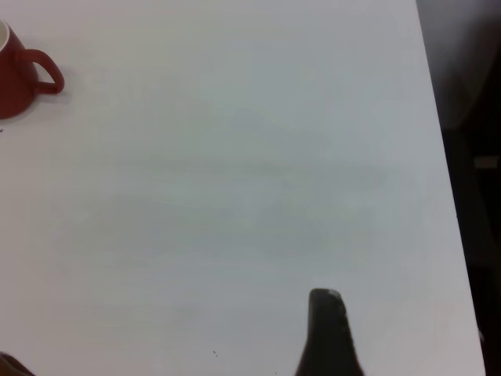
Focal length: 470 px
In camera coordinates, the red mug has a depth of 52.9 centimeters.
